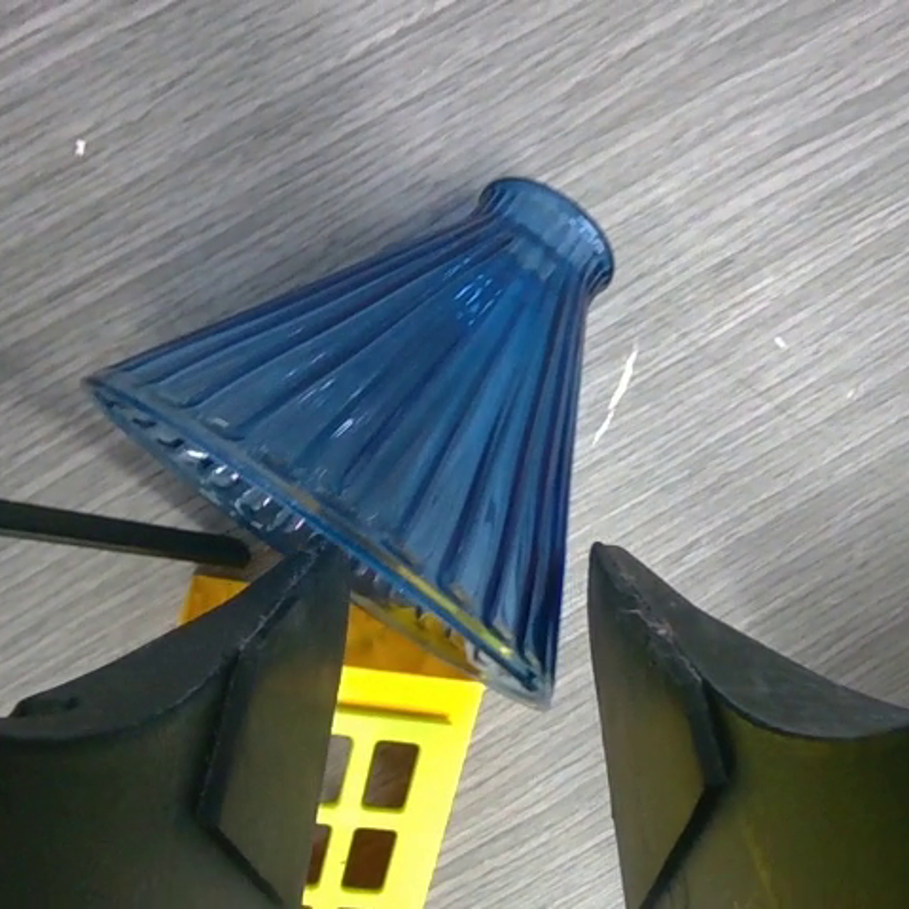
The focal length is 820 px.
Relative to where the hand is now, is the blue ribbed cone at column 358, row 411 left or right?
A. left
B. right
A. left
